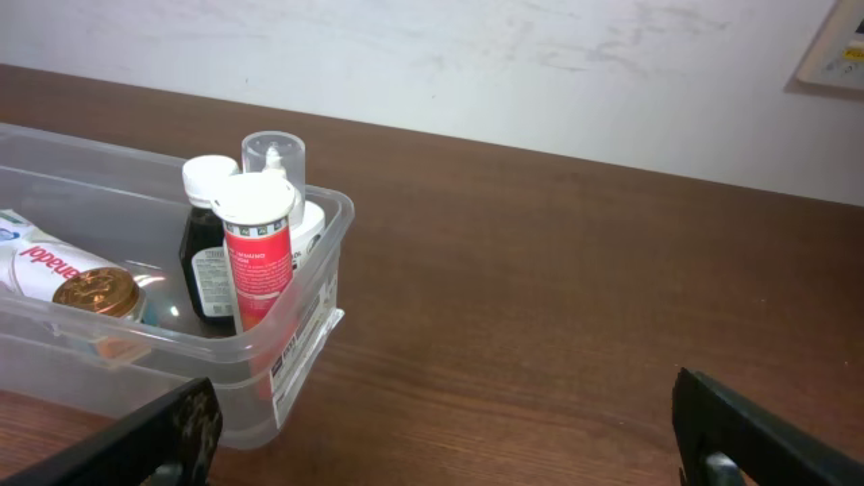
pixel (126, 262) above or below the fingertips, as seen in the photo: above
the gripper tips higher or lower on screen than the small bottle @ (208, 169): lower
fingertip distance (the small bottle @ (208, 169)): 8 inches
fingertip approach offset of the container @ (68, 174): 9 inches
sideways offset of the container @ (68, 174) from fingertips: left by 10 inches
